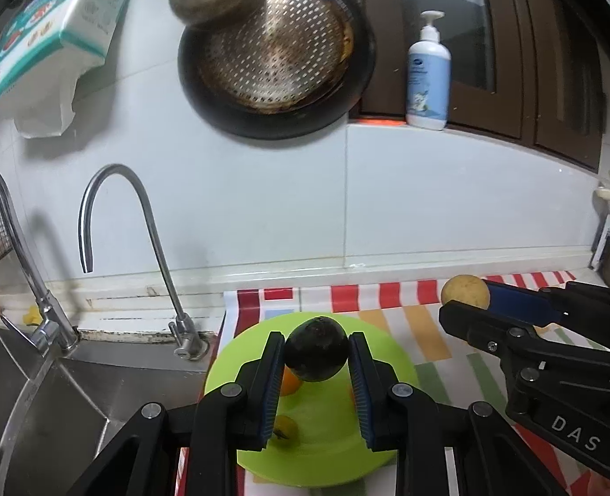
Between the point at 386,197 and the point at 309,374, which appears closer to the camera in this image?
the point at 309,374

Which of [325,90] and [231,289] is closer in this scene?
[325,90]

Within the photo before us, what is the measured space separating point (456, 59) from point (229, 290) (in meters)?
0.535

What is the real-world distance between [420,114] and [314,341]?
0.342m

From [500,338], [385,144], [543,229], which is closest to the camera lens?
[500,338]

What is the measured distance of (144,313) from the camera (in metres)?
0.380

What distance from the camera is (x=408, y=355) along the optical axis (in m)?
0.291

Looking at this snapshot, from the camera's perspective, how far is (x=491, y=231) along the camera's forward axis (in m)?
0.385

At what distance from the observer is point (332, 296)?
384 millimetres

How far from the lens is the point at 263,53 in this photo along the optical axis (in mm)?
224

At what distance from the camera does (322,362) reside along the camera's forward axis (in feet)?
0.340

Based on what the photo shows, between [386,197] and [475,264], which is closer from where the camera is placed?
[386,197]

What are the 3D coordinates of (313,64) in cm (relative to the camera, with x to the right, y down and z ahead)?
(0.7, -19.1, 23.4)

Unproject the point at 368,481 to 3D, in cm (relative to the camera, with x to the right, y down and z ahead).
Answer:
(5.2, 19.6, 16.0)

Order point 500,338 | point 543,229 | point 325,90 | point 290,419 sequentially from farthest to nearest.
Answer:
1. point 543,229
2. point 325,90
3. point 290,419
4. point 500,338

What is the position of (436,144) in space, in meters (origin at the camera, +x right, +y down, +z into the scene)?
(0.176, -0.144, 0.319)

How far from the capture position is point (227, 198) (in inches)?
13.37

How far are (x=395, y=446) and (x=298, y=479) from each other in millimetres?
161

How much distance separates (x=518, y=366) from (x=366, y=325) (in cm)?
25.1

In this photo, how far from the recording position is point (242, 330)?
13.66 inches

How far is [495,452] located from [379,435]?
3.4cm

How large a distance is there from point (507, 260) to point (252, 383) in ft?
1.649

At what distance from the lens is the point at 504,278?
39.8 cm
